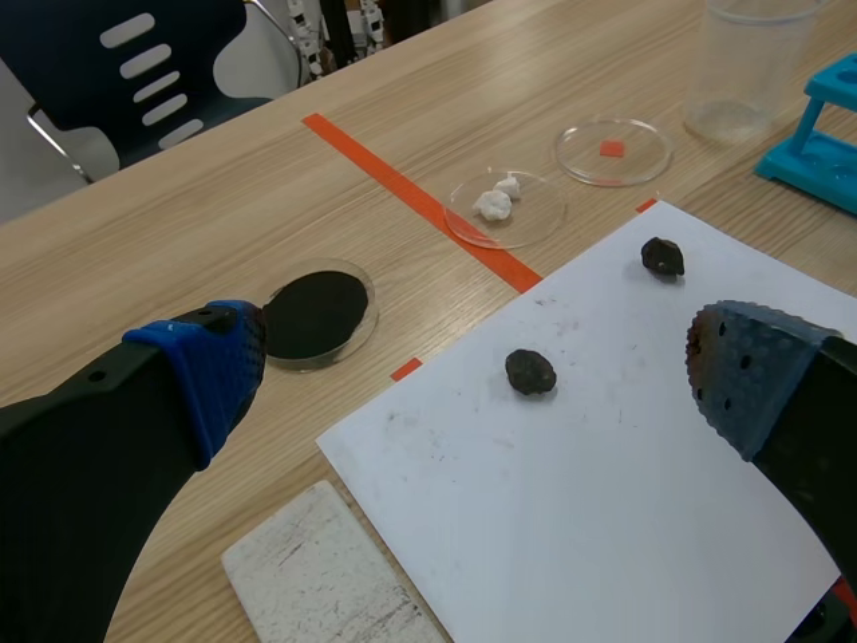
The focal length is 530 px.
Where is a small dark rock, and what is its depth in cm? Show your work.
Position in the image: (530, 374)
Endpoints: (506, 372), (555, 372)
Size in the image = 555 - 506 = 49 px
Actual size ~ 2.7 cm
Distance = focal length * actual size / size in the image = 530 * 2.7 / 49 = 29.2 cm
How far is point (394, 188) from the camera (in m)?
0.445
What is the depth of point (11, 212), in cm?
125.0
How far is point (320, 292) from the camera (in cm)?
37.1
